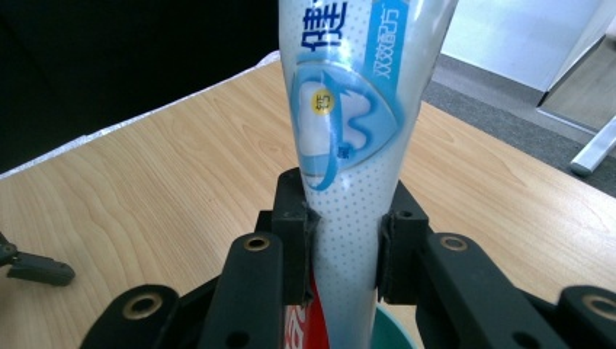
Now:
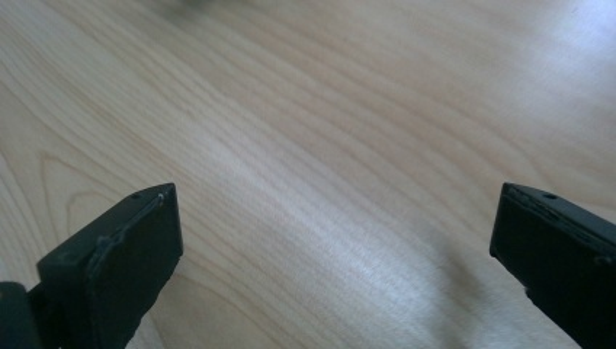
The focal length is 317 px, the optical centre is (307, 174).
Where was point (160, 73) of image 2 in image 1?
out of view
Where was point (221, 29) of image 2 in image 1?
out of view
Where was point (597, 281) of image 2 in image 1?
on the gripper
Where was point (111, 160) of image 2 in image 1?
out of view
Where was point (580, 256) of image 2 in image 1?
on the gripper
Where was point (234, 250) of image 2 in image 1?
out of view
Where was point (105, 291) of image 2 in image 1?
on the gripper
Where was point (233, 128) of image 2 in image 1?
out of view
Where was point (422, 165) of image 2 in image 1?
out of view
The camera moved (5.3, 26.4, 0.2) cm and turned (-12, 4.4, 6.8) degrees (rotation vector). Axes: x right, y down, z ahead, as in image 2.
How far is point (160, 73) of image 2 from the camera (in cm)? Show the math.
In image 1: out of view, so can't triangulate
Depth: about 16.2 cm
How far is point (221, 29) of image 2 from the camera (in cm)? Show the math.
In image 1: out of view, so can't triangulate
Depth: about 17.8 cm
